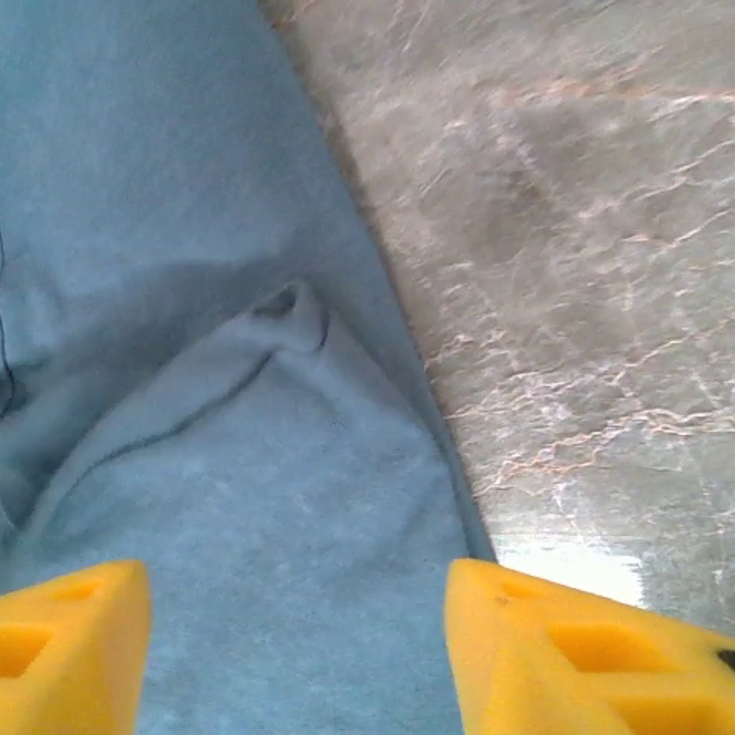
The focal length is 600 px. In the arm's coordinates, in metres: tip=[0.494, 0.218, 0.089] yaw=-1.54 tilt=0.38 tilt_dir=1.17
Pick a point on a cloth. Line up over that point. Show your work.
Cloth: at (103, 329)
Going straight down, the gripper lands at: (377, 445)
Gap right in the image ≈ -0.077 m
Gap up in the image ≈ 0.022 m
Image right, in the arm's axes = (cos(yaw), sin(yaw)) = (cos(-1.54), sin(-1.54)) = (0.031, -1.000)
Image up, in the arm's axes = (-sin(yaw), cos(yaw)) = (1.000, 0.031)
Move = gap right × image right + gap up × image up = -0.077 × (0.031, -1.000) + 0.022 × (1.000, 0.031) = (0.020, 0.078) m
Target = tip + move = (0.494, 0.218) + (0.020, 0.078) = (0.514, 0.296) m
Length of the move = √(0.020² + 0.078²) = 0.081 m
Lined up before the move (within 0.02 m)? 0.081 ≥ 0.02, so no
